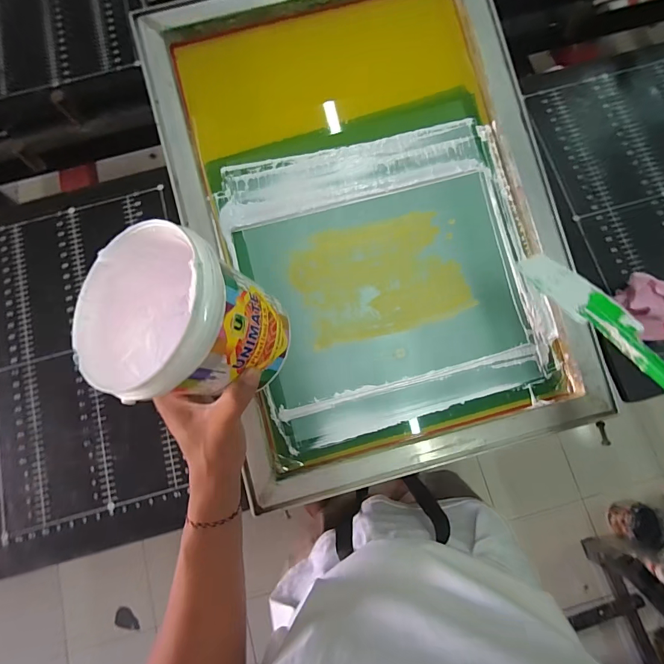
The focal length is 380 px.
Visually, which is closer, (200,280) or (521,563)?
(200,280)

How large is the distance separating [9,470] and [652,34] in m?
2.483

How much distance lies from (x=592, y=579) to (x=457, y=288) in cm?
120.9

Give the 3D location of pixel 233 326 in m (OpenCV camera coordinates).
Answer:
(-0.071, -0.004, 0.280)

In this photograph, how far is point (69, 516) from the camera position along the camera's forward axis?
1.843 feet

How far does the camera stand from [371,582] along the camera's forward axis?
36.5 cm

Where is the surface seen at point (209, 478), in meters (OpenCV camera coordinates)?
(-0.105, 0.126, 0.327)

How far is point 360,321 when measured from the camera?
0.495 metres

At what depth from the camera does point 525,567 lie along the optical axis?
1.535 feet

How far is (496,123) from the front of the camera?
51.2 cm

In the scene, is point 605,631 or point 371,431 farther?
point 605,631

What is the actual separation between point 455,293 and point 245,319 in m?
0.310

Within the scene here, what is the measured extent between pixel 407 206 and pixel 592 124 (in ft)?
1.430

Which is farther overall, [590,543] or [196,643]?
[590,543]

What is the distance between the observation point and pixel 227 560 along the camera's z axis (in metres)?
0.348

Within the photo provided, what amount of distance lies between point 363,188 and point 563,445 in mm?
1208

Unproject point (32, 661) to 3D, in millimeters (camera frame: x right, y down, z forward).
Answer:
(-955, 1054, 1214)

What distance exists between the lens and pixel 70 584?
1231mm

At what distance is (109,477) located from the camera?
1.878 ft

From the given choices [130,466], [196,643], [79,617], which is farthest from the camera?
[79,617]

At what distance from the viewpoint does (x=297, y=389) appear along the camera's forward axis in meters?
0.494

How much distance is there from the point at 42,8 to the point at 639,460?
6.012 feet

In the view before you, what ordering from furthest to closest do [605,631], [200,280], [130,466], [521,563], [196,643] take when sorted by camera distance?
[605,631], [130,466], [521,563], [196,643], [200,280]
